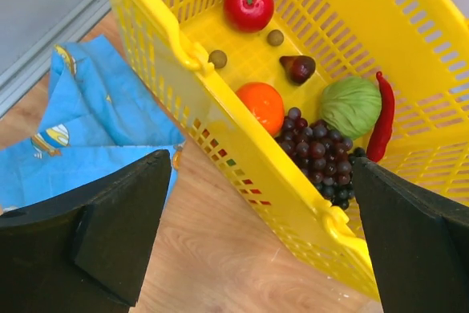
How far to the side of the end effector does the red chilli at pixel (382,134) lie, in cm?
right by 19.1 cm

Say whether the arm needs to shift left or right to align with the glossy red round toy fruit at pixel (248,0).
left

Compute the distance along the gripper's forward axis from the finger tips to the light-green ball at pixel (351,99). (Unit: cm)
24.2 cm

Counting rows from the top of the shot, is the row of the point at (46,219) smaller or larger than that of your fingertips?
larger

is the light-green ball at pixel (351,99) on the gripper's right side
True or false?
true

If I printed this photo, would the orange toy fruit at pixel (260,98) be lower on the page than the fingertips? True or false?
false

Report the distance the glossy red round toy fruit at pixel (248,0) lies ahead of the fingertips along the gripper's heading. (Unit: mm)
349 mm

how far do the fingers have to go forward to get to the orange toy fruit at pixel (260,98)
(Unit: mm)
221 mm

